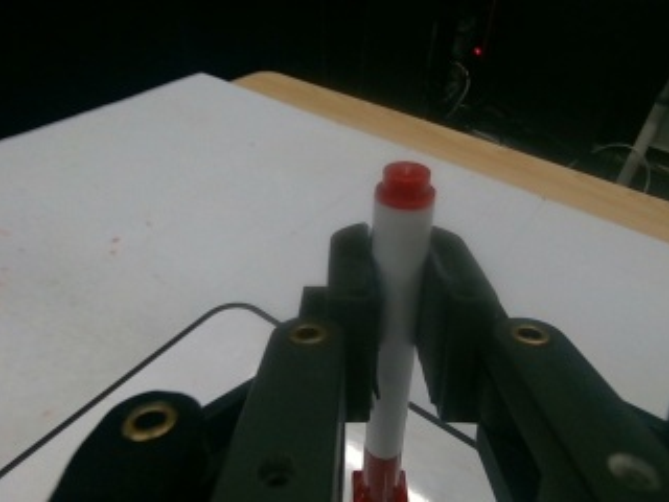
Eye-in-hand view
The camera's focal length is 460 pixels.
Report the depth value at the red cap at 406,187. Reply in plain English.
Looking through the camera, the red cap at 406,187 is about 3.2 inches away.
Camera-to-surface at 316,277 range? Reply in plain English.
The surface at 316,277 has a depth from the camera of 10.7 inches.
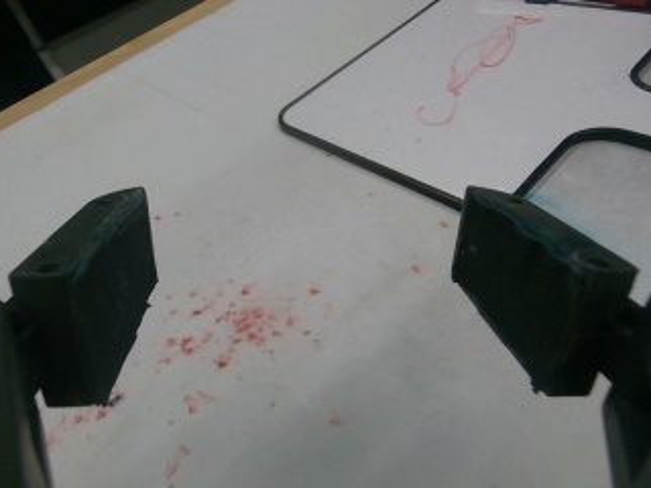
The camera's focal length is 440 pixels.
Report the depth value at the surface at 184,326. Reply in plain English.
Looking through the camera, the surface at 184,326 is about 7.7 inches away.
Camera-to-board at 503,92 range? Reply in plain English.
The board at 503,92 has a depth from the camera of 10.5 inches.
